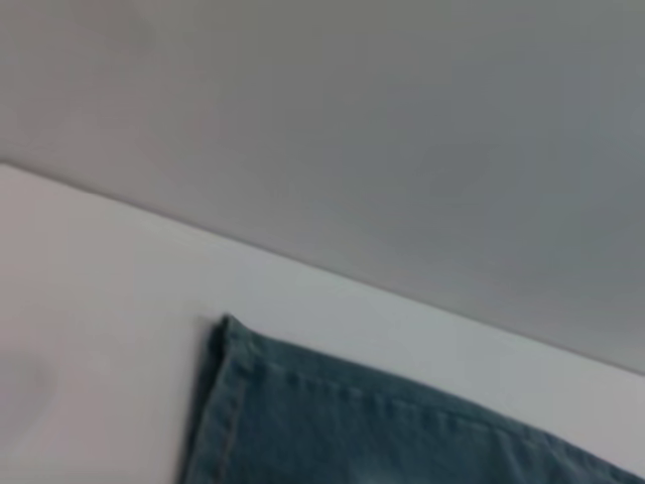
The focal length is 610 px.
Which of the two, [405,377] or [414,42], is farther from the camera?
[405,377]

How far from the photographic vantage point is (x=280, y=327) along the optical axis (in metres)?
0.35

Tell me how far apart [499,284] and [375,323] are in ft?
0.33

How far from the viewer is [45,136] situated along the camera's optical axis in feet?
0.98

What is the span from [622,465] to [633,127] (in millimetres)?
289

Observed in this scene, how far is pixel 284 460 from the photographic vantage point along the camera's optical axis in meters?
0.30

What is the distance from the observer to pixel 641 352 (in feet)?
1.78

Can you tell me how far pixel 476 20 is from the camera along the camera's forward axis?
0.873ft

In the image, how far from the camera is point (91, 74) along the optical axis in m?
0.27

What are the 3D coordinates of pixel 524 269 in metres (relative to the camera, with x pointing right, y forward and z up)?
(0.144, 0.425, -0.017)

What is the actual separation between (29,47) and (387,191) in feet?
0.62

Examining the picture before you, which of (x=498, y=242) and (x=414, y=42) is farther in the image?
(x=498, y=242)

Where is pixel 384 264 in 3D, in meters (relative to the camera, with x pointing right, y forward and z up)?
(0.046, 0.407, -0.013)

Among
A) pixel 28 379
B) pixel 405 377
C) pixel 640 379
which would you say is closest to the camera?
pixel 28 379

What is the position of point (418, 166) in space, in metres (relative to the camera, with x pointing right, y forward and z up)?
(0.056, 0.334, 0.042)

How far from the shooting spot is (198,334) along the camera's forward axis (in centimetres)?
31.5

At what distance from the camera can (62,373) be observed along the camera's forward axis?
0.862 ft

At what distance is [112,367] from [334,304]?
6.12 inches

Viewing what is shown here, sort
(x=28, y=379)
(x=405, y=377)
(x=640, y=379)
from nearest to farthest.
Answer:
(x=28, y=379) → (x=405, y=377) → (x=640, y=379)

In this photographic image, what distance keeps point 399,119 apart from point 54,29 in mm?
160

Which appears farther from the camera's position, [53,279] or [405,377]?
[405,377]

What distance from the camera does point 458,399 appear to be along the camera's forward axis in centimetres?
39.9

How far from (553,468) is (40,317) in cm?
33.7
